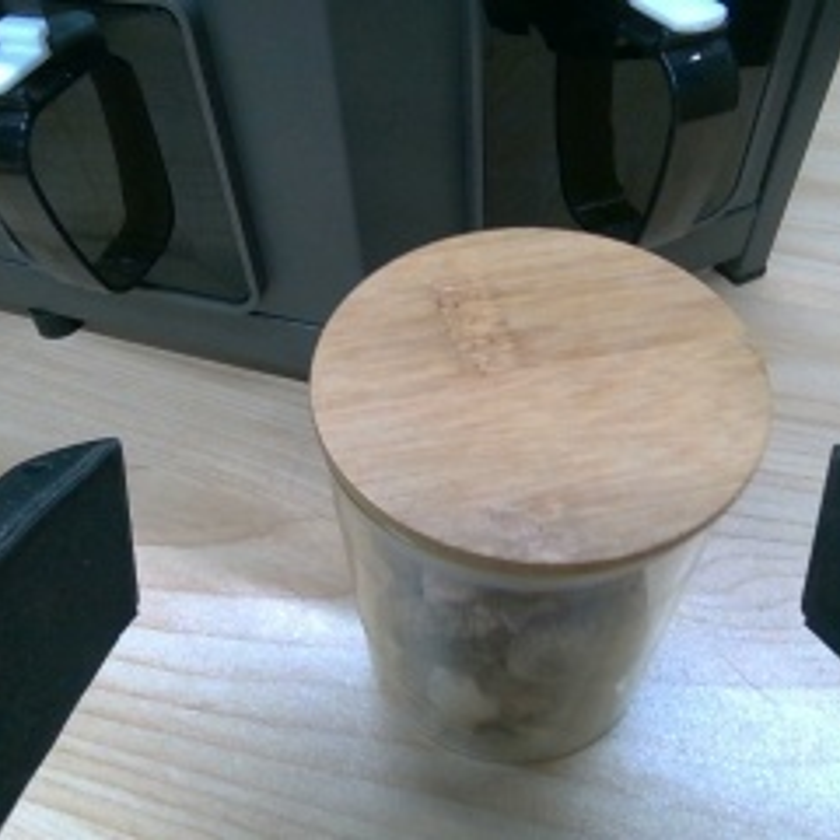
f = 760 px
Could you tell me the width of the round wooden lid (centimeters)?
6.5cm or so.
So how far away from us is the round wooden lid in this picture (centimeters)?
Somewhere near 11.3cm.
